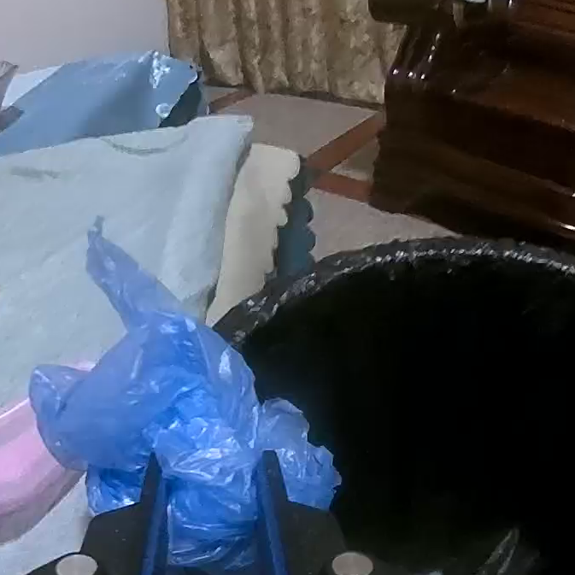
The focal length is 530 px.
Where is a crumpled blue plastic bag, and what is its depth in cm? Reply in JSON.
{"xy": [186, 426], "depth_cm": 13.0}
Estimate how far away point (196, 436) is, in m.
0.127
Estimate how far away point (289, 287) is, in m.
0.278
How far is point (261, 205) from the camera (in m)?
0.460
